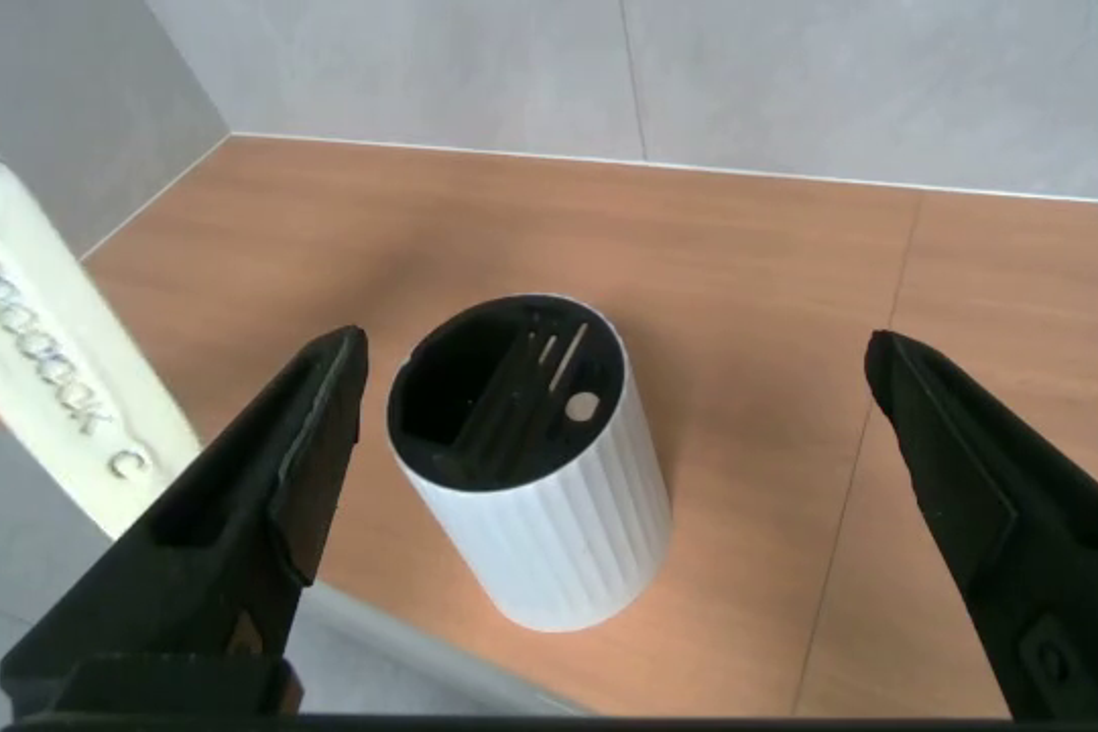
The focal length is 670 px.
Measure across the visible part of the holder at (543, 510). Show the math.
Actual span ≈ 24.4 cm
Endpoints: (480, 303), (579, 628)
Apparent span = √((579 - 480)² + (628 - 303)²) = 340 px
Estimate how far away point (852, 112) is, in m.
0.653
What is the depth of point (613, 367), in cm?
39.1
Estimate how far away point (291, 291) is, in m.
0.896
